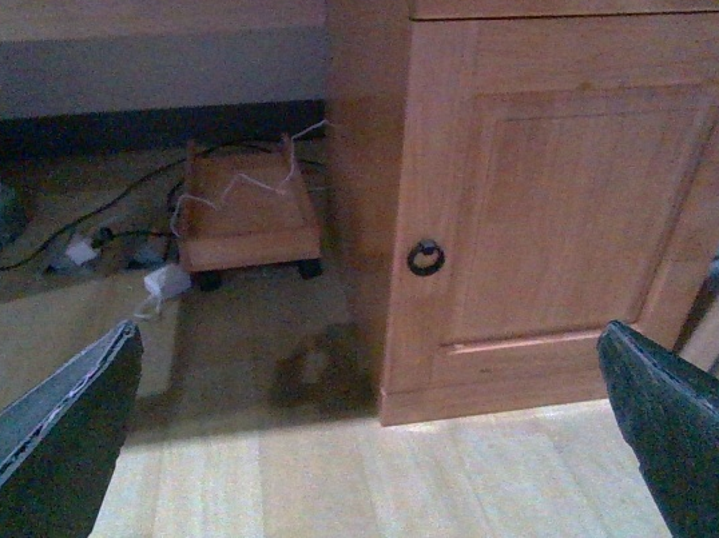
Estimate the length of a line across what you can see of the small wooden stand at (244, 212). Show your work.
Physical span ≈ 25.2 cm
Opposite edges: (182, 217), (313, 208)
Span in the image = √((313 − 182)² + (217 − 208)²) = 131 px
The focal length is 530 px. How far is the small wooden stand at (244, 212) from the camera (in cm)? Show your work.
Distance from the camera = focal length × physical span / span in the image = 530 × 25.2 / 131 = 102.0 cm
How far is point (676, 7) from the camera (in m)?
0.449
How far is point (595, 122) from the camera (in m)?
0.487
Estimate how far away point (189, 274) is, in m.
0.993
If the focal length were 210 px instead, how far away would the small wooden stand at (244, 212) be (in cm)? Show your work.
Distance from the camera = focal length × physical span / span in the image = 210 × 25.2 / 131 = 40.4 cm
